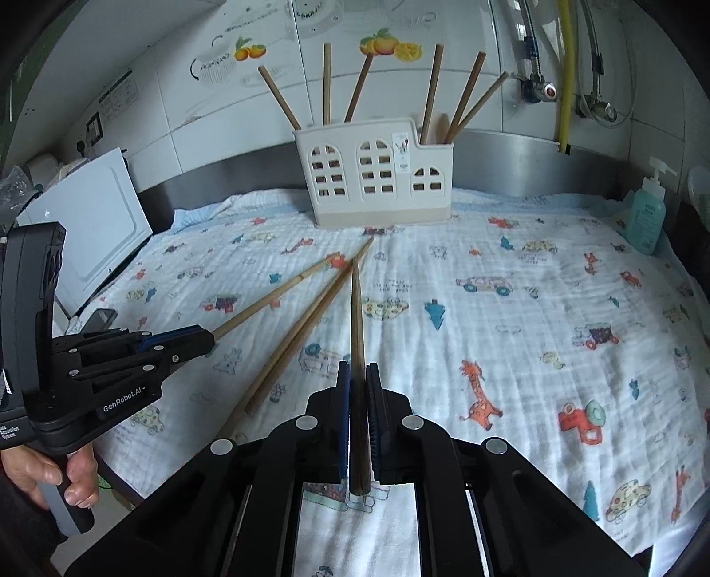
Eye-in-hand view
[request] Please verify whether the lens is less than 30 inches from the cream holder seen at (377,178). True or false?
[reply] True.
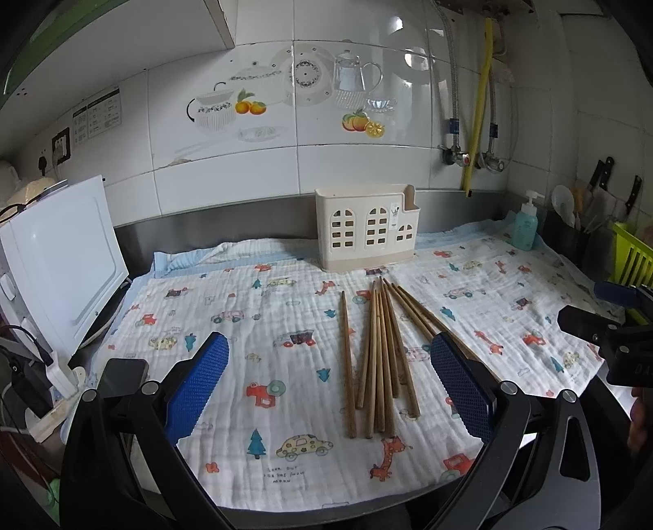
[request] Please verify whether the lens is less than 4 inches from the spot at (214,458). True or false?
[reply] False.
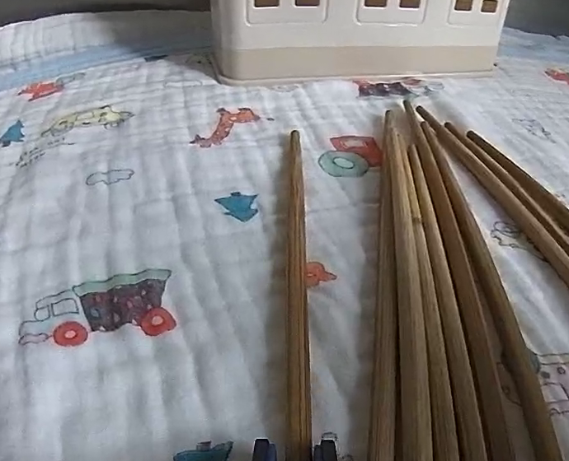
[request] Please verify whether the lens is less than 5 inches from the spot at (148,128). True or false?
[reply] False.
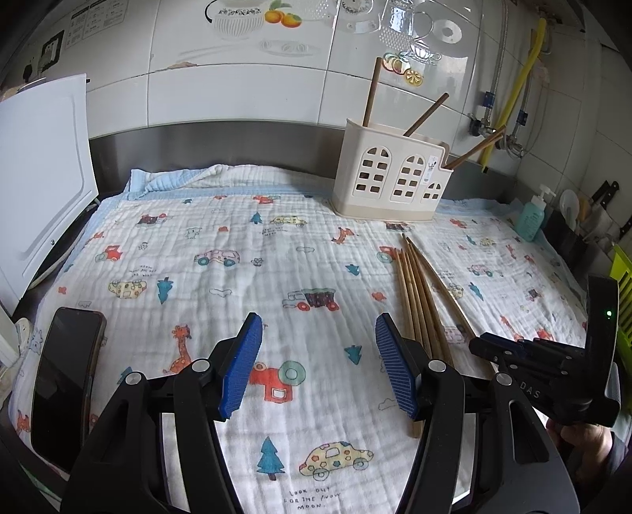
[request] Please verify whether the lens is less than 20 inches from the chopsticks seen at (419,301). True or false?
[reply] True.
